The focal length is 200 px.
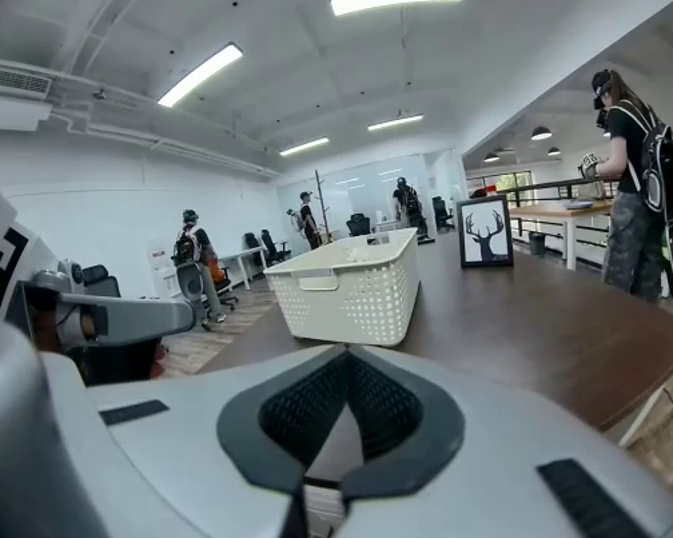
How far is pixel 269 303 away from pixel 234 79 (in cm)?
388.9

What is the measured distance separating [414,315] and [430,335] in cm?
7.5

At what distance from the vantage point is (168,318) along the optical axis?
139mm

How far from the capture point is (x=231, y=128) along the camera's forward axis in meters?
3.543

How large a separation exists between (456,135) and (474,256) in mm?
5362

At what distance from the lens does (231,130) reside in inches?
136.93

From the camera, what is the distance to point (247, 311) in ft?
9.208

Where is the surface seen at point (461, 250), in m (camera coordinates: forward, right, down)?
(0.550, 0.380, -0.051)

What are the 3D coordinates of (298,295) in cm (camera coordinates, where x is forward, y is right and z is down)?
(34.5, -6.5, 4.6)

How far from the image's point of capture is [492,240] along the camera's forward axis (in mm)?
485

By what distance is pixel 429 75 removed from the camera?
276.4 cm

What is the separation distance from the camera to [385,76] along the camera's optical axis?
290.1cm

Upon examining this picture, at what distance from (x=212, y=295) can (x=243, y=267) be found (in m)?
1.529

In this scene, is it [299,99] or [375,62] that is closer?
[375,62]

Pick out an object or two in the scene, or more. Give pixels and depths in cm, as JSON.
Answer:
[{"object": "basket", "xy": [354, 290], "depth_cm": 28.9}]

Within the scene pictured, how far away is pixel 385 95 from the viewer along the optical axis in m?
3.563

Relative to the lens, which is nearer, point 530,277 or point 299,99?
point 530,277

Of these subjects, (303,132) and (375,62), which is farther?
(303,132)
